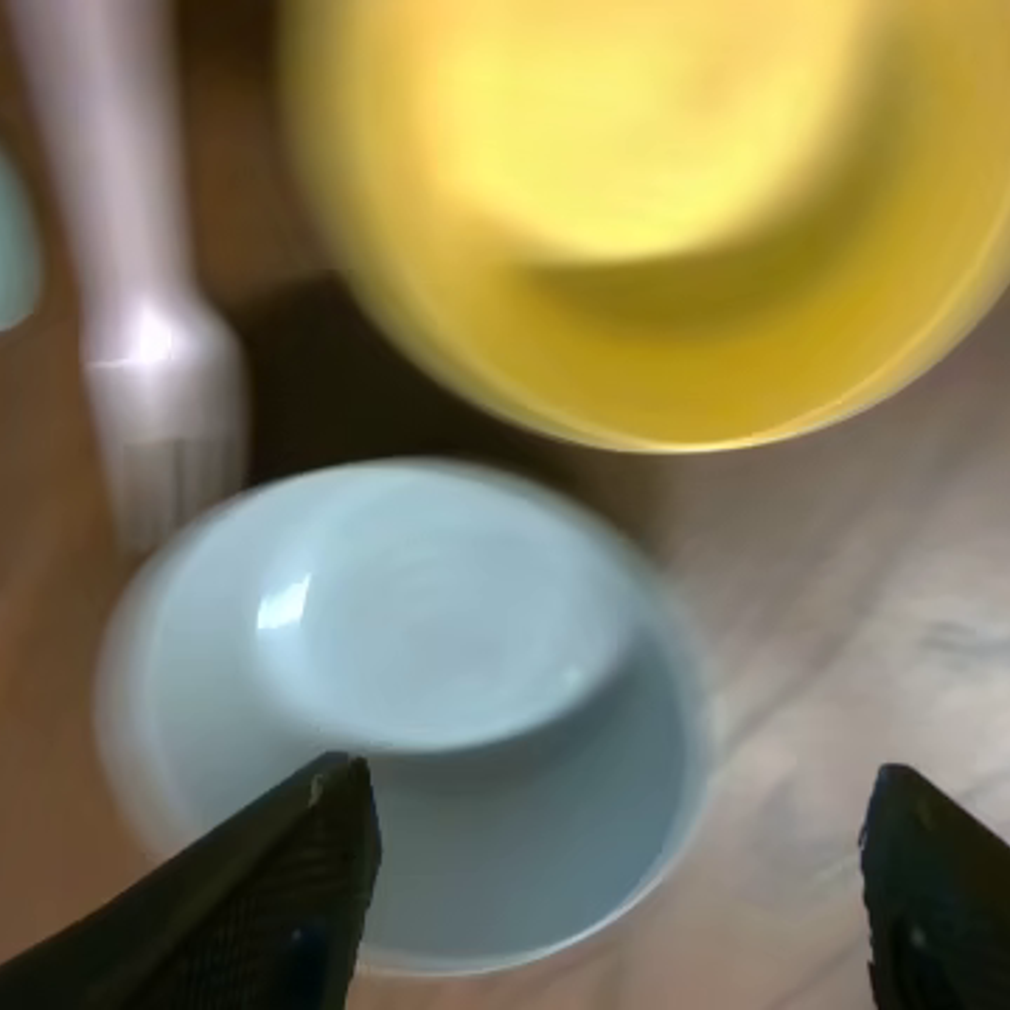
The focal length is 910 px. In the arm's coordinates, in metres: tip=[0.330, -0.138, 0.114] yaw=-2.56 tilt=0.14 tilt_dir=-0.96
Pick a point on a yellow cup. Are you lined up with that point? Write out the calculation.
Yellow cup: at (714, 349)
Where the gripper would land: (613, 495)
Gap right in the picture ≈ 0.021 m
Gap up in the picture ≈ 0.036 m
Picture right, in the arm's axes = (cos(yaw), sin(yaw)) = (cos(-2.56), sin(-2.56)) = (-0.836, -0.549)
Picture up, in the arm's axes = (-sin(yaw), cos(yaw)) = (0.549, -0.836)
Move = gap right · picture right + gap up · picture up = 0.021 · (-0.836, -0.549) + 0.036 · (0.549, -0.836) = (0.002, -0.042) m
New position = tip + move = (0.330, -0.138) + (0.002, -0.042) = (0.332, -0.180) m
Distance to move = √(0.002² + (-0.042)²) = 0.042 m
Lined up (within 0.02 m)? 0.042 ≥ 0.02, so no
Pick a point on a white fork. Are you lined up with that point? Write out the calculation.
White fork: at (158, 346)
Where the gripper would land: (613, 495)
Gap right in the picture ≈ -0.103 m
Gap up in the picture ≈ 0.034 m
Picture right, in the arm's axes = (cos(yaw), sin(yaw)) = (cos(-2.56), sin(-2.56)) = (-0.836, -0.549)
Picture up, in the arm's axes = (-sin(yaw), cos(yaw)) = (0.549, -0.836)
Move = gap right · picture right + gap up · picture up = -0.103 · (-0.836, -0.549) + 0.034 · (0.549, -0.836) = (0.105, 0.028) m
New position = tip + move = (0.330, -0.138) + (0.105, 0.028) = (0.435, -0.110) m
Distance to move = √(0.105² + 0.028²) = 0.109 m
Lined up (within 0.02 m)? 0.109 ≥ 0.02, so no
